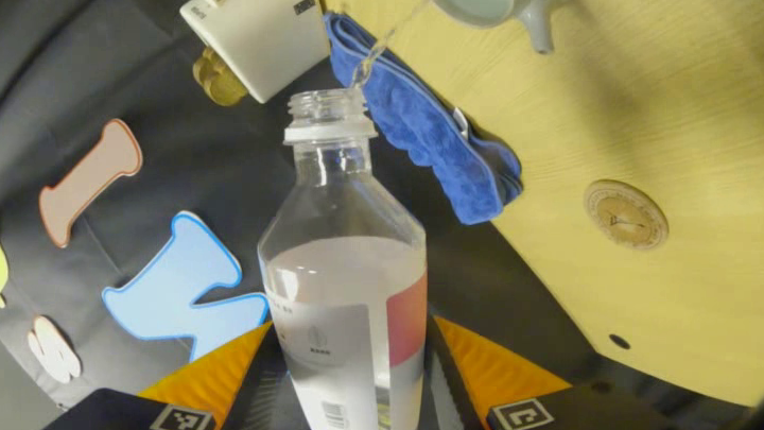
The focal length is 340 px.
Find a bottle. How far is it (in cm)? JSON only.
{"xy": [341, 244], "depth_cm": 9.8}
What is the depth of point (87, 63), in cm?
61.0
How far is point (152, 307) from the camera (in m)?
0.487
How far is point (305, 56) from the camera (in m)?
0.496
